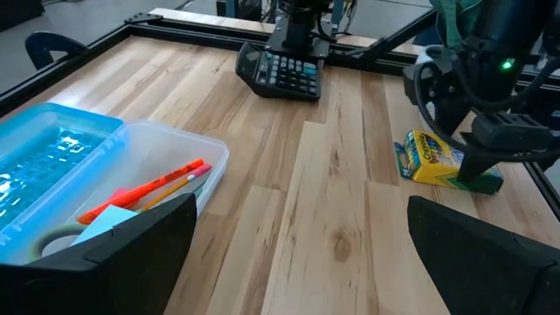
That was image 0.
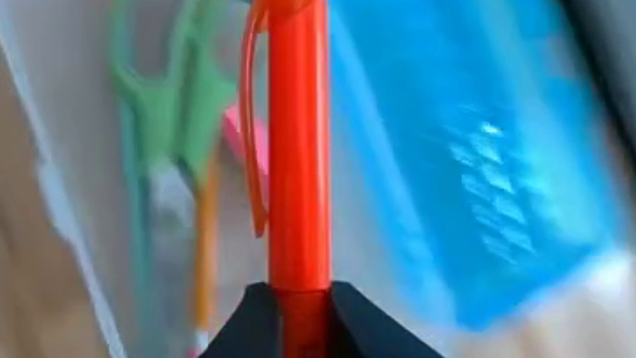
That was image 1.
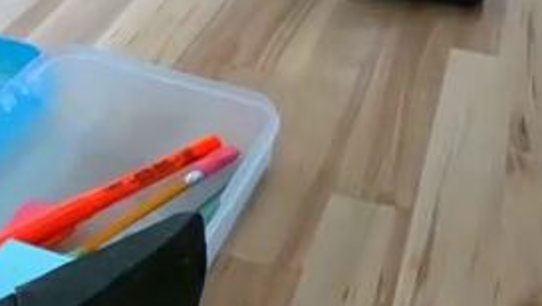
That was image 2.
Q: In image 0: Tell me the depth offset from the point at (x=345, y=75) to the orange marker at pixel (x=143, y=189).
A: about -25 centimetres
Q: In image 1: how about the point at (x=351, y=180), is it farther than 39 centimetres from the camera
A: no
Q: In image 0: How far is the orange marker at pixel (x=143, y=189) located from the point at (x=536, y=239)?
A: about 43 centimetres
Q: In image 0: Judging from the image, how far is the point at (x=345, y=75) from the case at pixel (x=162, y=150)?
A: about 37 centimetres
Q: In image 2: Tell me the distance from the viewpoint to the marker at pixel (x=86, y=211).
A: about 32 centimetres
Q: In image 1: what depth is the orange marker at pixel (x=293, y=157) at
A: about 10 centimetres
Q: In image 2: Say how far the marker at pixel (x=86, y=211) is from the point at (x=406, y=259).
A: about 15 centimetres
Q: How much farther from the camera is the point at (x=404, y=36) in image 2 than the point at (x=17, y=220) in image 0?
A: 19 centimetres
